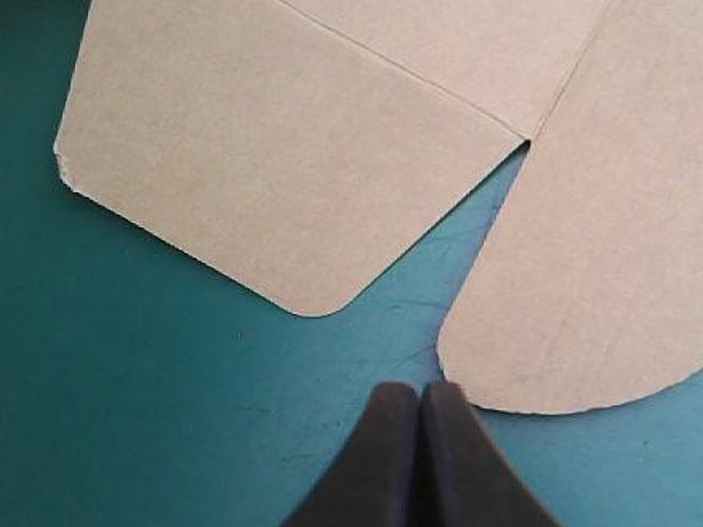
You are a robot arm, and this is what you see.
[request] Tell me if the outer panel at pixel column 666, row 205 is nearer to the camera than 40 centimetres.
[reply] yes
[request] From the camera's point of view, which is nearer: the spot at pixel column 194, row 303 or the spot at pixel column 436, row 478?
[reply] the spot at pixel column 436, row 478
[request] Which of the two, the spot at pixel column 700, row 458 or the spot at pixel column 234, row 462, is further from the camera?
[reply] the spot at pixel column 234, row 462
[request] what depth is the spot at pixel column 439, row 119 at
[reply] 25.0 centimetres
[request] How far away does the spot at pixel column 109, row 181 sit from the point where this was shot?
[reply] 27.0 centimetres
